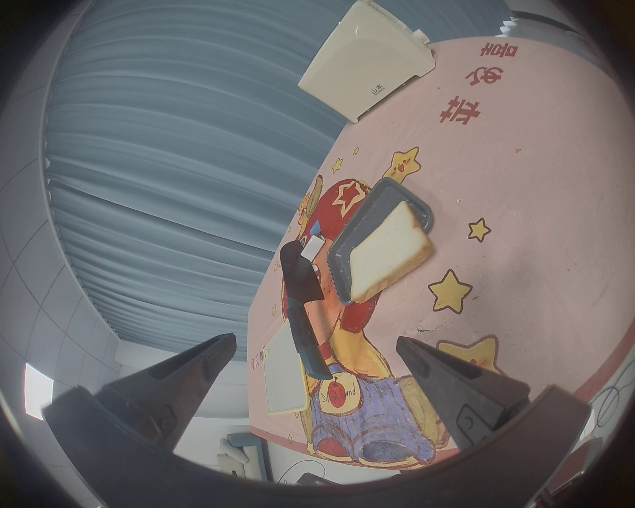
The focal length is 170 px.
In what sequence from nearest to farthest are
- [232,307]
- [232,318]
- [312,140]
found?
[312,140], [232,307], [232,318]

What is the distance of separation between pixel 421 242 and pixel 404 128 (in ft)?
0.658

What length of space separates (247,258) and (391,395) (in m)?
1.261

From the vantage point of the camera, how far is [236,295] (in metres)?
1.555

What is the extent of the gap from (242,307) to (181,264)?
2.592 feet

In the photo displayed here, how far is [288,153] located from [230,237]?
63.9 cm

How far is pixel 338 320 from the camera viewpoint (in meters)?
0.234

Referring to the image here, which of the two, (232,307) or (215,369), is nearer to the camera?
(215,369)

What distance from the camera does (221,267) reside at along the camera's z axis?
1.260m

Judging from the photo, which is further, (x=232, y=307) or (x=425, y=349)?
(x=232, y=307)

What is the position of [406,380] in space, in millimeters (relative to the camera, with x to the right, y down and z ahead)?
(82, 118, 126)

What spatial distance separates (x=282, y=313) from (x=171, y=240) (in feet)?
3.665

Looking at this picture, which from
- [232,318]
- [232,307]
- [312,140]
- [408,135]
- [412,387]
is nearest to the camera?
[412,387]

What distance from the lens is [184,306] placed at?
1.512 metres

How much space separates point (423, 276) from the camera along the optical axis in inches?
5.74

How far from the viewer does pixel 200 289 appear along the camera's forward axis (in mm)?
1395

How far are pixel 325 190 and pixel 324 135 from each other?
0.627m

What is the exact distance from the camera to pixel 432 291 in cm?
13.4

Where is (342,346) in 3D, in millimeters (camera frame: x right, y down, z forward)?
(33, 124, 213)

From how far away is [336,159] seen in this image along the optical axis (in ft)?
1.242

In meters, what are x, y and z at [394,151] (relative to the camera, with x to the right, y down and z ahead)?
(0.112, -0.150, 0.215)

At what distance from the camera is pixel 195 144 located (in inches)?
26.71

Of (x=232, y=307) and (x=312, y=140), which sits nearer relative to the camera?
(x=312, y=140)
